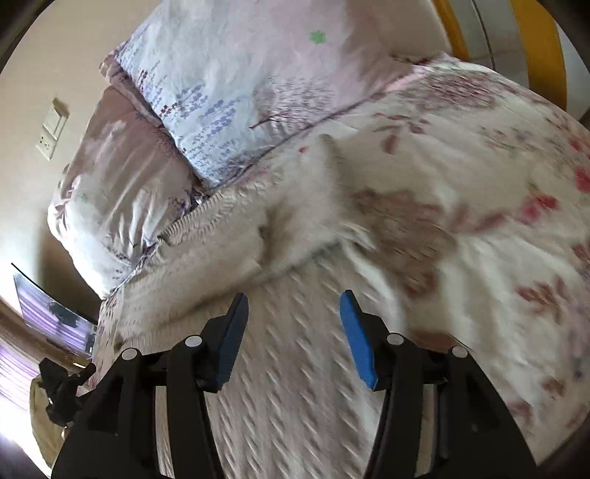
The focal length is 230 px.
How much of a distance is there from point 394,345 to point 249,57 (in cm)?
34.7

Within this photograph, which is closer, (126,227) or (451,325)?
(451,325)

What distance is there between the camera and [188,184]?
0.378 metres

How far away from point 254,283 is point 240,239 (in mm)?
67

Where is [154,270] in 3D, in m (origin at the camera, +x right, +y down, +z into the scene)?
(-0.264, 0.057, 0.368)

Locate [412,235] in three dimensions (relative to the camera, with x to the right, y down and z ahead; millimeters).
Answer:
(86, -3, 149)

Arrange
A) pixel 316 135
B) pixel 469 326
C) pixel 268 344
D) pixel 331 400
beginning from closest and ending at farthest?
pixel 469 326, pixel 331 400, pixel 268 344, pixel 316 135

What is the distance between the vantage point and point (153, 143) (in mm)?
328

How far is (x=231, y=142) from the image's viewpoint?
325 millimetres

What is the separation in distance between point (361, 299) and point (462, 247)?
0.079 meters

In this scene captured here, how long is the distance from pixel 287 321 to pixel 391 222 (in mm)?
112

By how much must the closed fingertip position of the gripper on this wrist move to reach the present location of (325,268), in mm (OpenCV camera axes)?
(23, -14, 49)

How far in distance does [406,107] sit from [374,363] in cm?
30.4

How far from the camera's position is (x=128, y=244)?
1.264 feet

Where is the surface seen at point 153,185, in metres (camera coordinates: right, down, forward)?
(-0.253, -0.097, 0.347)

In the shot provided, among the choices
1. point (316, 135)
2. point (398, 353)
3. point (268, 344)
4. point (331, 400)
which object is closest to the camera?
point (398, 353)

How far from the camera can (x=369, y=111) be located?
276 mm

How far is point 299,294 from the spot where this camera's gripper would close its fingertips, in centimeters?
4.9

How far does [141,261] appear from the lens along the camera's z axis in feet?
1.437

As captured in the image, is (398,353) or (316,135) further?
(316,135)

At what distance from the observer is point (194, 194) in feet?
1.284

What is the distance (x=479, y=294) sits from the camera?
0.101 m

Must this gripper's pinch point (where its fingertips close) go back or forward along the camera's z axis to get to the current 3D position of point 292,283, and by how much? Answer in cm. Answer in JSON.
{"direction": "forward", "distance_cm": 5.8}

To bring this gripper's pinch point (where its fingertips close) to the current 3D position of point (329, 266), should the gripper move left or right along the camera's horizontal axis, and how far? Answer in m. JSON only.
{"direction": "right", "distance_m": 0.026}

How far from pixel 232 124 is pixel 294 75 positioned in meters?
0.118

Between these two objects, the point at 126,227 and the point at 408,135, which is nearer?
the point at 408,135

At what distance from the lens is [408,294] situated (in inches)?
5.14
